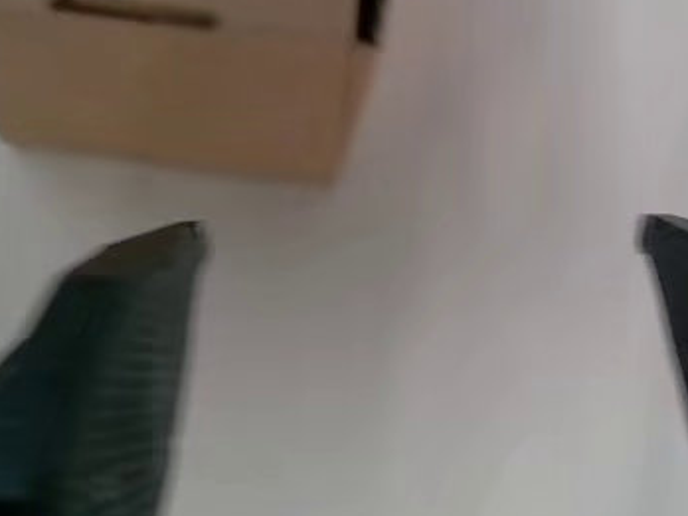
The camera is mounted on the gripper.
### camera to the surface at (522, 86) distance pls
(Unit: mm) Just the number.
212

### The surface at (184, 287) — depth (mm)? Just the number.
92

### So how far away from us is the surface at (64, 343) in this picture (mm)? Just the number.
69

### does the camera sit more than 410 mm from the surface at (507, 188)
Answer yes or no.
No

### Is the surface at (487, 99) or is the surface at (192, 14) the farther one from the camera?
surface at (487, 99)

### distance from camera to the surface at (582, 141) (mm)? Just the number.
205

